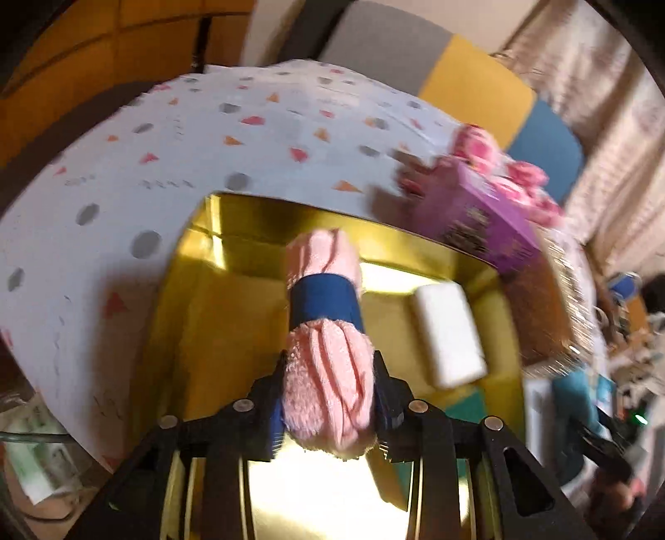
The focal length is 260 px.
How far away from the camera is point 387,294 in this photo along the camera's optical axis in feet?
0.74

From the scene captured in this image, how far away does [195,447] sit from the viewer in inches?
2.39

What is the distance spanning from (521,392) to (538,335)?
0.07 meters

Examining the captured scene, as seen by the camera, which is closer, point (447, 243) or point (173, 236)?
point (173, 236)

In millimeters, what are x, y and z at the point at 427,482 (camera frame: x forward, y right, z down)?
(46, 24, 47)

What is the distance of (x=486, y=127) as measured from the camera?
2.098ft

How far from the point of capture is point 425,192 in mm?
248

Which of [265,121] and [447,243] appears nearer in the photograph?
[447,243]

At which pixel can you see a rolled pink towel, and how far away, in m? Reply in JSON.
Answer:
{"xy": [326, 365], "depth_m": 0.092}

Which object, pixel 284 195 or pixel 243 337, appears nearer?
pixel 243 337

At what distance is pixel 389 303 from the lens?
22.3 centimetres

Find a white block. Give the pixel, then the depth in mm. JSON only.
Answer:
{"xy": [451, 334], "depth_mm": 204}

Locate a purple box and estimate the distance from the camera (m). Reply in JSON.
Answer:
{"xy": [477, 216], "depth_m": 0.192}

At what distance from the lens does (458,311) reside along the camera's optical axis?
0.22 metres

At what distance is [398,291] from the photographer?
231 mm

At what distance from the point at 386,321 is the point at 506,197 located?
0.612 ft

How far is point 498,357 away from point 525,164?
0.29m

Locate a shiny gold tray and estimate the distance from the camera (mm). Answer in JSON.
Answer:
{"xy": [233, 249], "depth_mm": 196}

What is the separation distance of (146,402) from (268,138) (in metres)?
0.32

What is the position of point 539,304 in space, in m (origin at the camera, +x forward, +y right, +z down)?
(0.194, 0.213, 0.014)

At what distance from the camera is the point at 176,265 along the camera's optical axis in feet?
0.46
